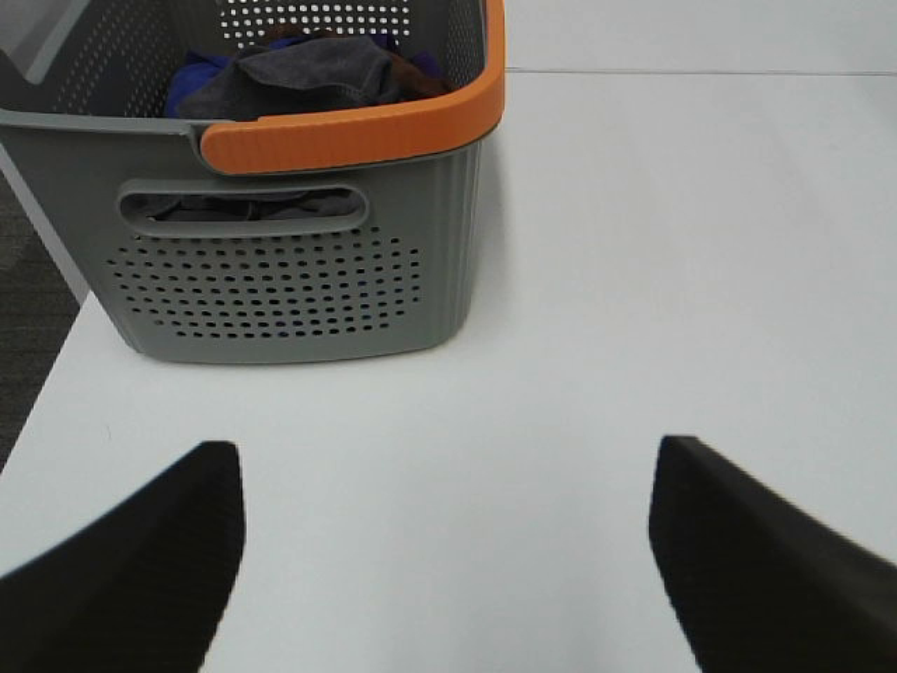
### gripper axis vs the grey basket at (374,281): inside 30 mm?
No

